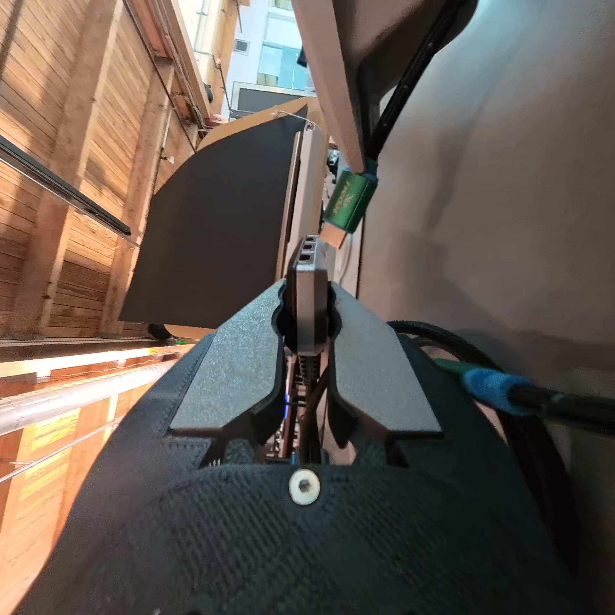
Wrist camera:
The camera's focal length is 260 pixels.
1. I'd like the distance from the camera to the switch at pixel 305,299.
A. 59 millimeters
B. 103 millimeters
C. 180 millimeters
B.
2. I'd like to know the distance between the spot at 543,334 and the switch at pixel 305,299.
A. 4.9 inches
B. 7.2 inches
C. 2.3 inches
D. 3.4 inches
D.
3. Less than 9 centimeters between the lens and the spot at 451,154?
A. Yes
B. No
B.
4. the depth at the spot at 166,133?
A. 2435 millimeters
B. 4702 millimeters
B.
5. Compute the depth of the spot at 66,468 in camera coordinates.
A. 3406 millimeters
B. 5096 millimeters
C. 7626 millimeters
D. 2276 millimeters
A.
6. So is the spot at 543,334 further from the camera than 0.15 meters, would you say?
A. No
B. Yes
A.
